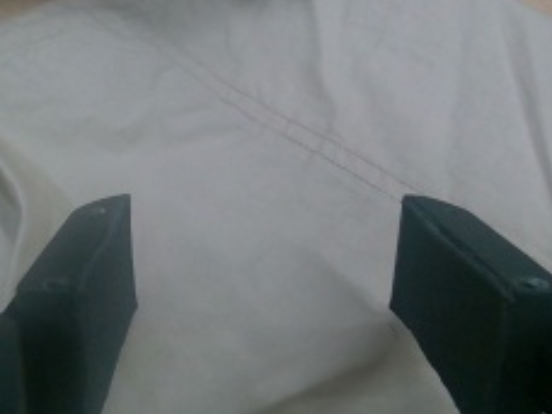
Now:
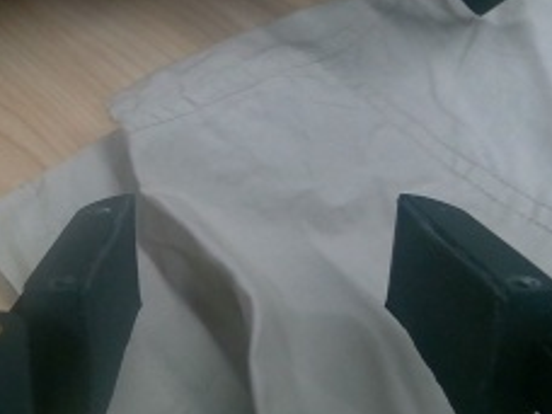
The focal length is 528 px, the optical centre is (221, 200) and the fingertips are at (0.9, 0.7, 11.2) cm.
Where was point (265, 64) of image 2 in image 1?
[69, 19]
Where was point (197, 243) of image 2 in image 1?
out of view
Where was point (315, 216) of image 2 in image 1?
[101, 137]
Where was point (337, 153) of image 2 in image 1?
[125, 89]
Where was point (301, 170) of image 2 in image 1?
[89, 101]
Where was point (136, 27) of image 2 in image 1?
out of view
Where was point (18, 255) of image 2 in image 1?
out of view
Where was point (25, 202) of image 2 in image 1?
out of view
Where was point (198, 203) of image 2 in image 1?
out of view
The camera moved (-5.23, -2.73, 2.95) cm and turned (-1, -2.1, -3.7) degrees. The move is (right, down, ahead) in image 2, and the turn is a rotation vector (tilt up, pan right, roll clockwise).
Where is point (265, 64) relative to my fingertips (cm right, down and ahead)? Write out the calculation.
Same point in image 1: (69, 19)
Lens distortion: small
Without the rotation = (69, 19) rotated by (1, 2.1, 3.7) degrees = (101, 2)
Disparity in x = 101 − 265 = -164 px
Pixels from centre = 101 − 221 = -120 px
Depth = (focal length × move right − pixels from centre × move ahead) / disparity = (528 × (-5.23) − (-120) × 2.95) / (-164) = (-2761.44 − (-354)) / (-164) = -2407.44 / (-164) = 14.7 cm
Right of the camera = (x − centre x) × depth / focal length = (265 − 221) × 14.7 / 528 = 1.2 cm
Down from the camera = (y − centre y) × depth / focal length = (64 − 200) × 14.7 / 528 = -3.8 cm
From the fingertips = (right, down, depth) − fingertips = (1.2, -3.8, 14.7) − (0.9, 0.7, 11.2) = (0.3, -4.5, 3.5) cm
Between the fingers? no
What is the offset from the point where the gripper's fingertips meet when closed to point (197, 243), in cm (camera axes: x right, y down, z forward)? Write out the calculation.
Same point in image 1: out of view, so can't triangulate
Depth ≈ 10.6 cm
Right of the camera = (x − centre x) × depth / focal length = (197 − 221) × 10.6 / 528 = -0.5 cm
Down from the camera = (y − centre y) × depth / focal length = (243 − 200) × 10.6 / 528 = 0.9 cm
From the fingertips = (right, down, depth) − fingertips = (-0.5, 0.9, 10.6) − (0.9, 0.7, 11.2) = (-1.4, 0.2, -0.6) cm
Between the fingers? yes
